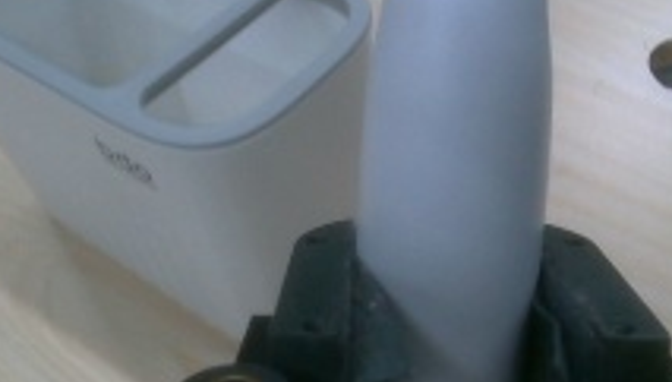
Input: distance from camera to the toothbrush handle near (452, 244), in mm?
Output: About 83 mm.
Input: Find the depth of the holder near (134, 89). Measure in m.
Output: About 0.173 m.
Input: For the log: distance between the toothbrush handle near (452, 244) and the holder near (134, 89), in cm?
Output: About 11.5 cm.
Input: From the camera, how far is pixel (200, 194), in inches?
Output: About 6.9 in.
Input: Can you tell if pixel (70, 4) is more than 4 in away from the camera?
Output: Yes.
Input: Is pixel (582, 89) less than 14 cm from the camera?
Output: No.
